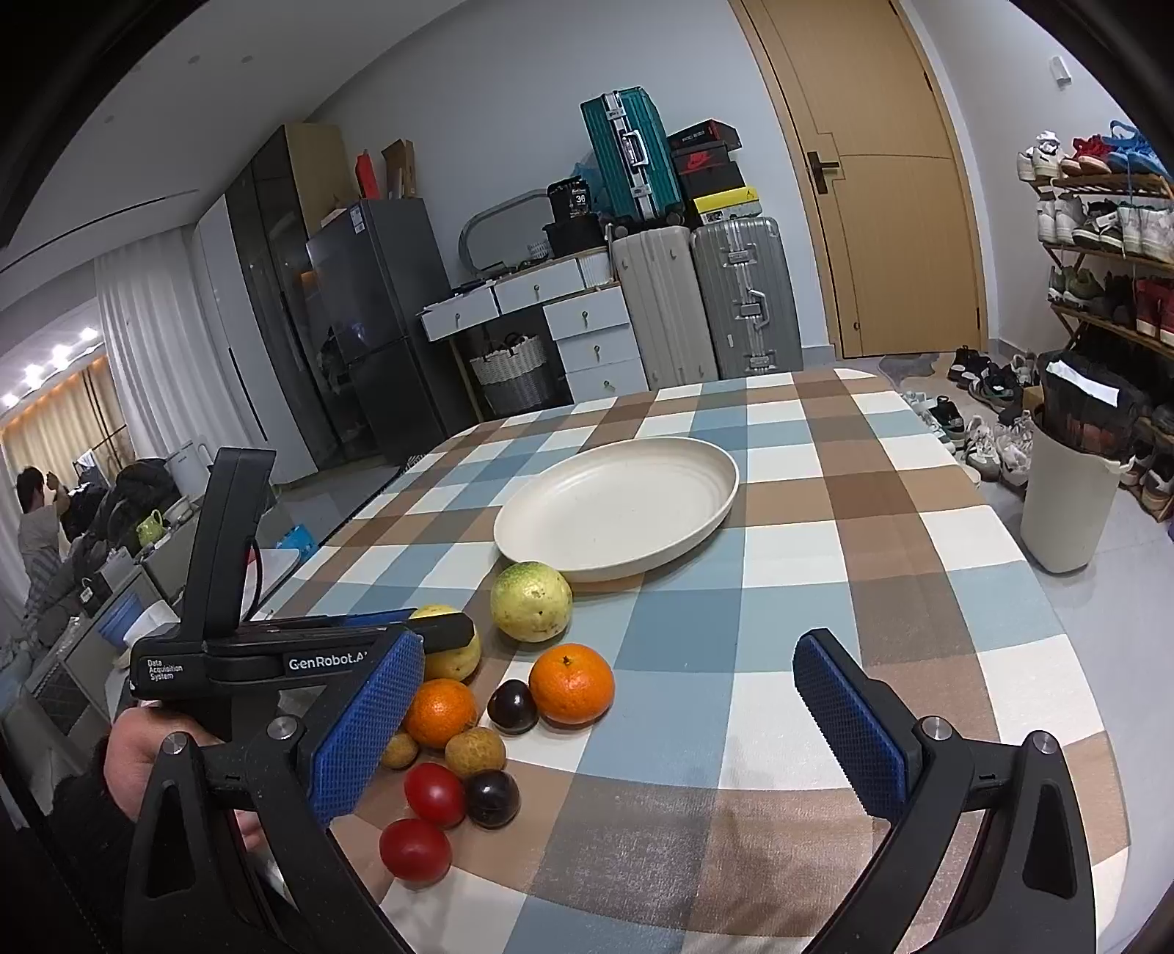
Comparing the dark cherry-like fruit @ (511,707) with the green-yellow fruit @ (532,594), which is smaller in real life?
The dark cherry-like fruit.

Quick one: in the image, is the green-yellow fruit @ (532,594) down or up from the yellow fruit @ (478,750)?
Up.

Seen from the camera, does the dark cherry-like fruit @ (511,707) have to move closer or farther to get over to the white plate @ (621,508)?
Farther.

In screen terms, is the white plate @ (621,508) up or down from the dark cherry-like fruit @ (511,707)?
Up.

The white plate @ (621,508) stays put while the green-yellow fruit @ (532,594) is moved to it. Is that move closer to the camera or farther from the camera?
Farther.

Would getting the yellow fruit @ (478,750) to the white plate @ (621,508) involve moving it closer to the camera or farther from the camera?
Farther.

